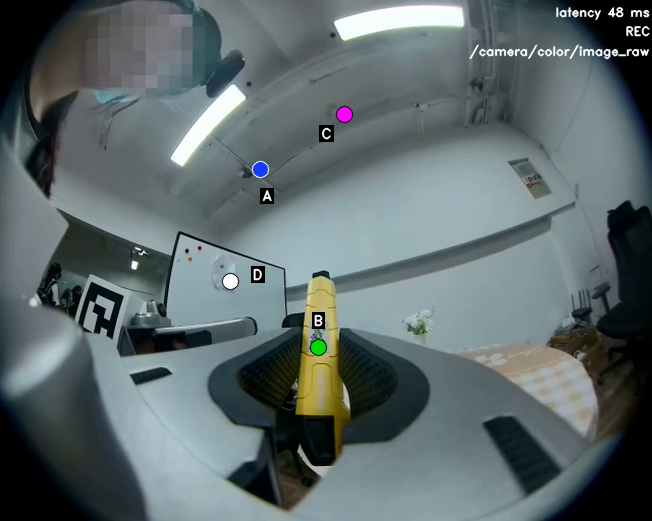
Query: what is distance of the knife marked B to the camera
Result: Depth: 10 centimetres.
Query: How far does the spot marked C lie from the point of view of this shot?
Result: Maybe 152 centimetres.
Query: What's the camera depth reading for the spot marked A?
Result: Roughly 206 centimetres from the viewpoint.
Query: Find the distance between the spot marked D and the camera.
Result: Its depth is about 113 centimetres.
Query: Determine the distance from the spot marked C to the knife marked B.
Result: About 233 centimetres apart.
